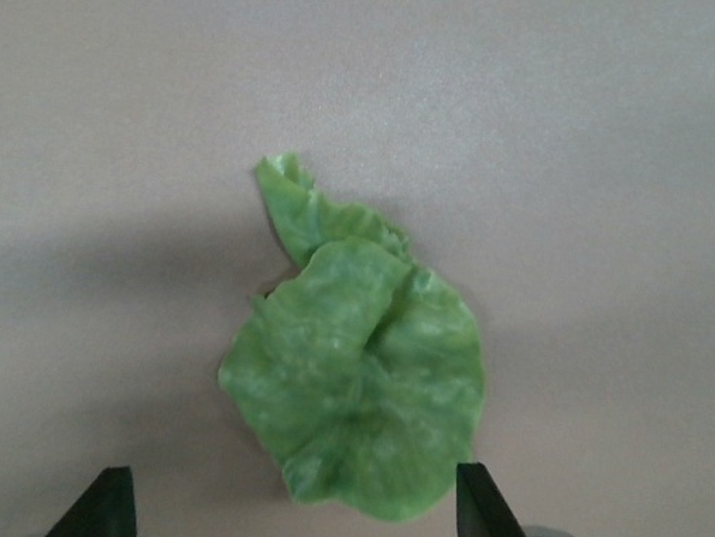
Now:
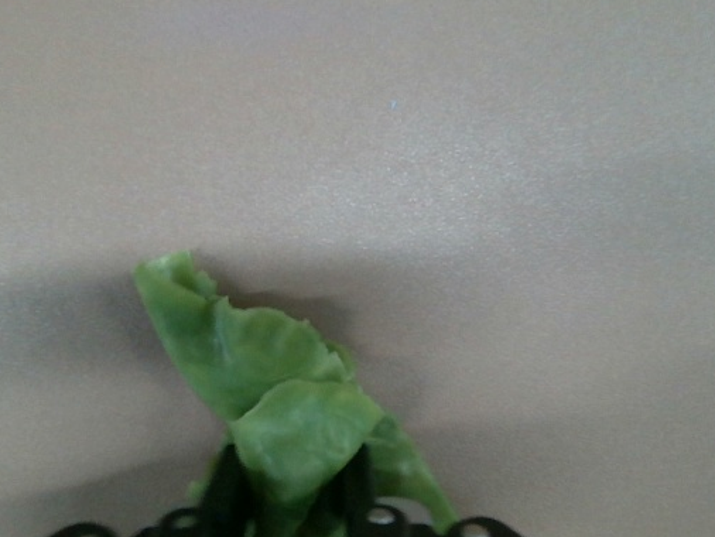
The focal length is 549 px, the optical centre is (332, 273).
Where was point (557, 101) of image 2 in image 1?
[538, 29]
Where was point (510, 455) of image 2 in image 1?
[503, 290]
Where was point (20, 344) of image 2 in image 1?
[153, 220]
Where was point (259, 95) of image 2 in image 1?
[319, 30]
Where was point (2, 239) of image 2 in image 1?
[136, 144]
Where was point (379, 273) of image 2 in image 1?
[409, 161]
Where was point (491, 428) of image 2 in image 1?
[489, 271]
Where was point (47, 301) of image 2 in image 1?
[171, 188]
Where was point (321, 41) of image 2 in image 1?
out of view
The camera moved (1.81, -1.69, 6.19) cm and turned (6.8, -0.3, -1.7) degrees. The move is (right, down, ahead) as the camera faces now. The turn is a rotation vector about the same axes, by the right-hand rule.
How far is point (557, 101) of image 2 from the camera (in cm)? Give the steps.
Same point in image 1: (538, 29)
Lens distortion: small
Corrected for the turn = (538, 29) rotated by (-6.8, 0.3, 1.7) degrees = (538, 109)
Disparity in x = 538 - 557 = -19 px
Pixels from centre = 538 - 332 = 206 px
Depth = (focal length * move right - pixels from centre * move ahead) / disparity = (549 * 1.81 - 206 * 6.19) / (-19) = (993.69 - 1275.14) / (-19) = -281.45 / (-19) = 14.8 cm
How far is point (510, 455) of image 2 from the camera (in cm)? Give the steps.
Same point in image 1: (503, 290)
Lens distortion: small
Corrected for the turn = (503, 290) rotated by (-6.8, 0.3, 1.7) degrees = (507, 361)
Disparity in y = 361 - 455 = -94 px
Pixels from centre = 361 - 273 = 88 px
Depth = (focal length * move down - pixels from centre * move ahead) / disparity = (549 * (-1.69) - 88 * 6.19) / (-94) = (-927.81 - 544.72) / (-94) = -1472.53 / (-94) = 15.7 cm
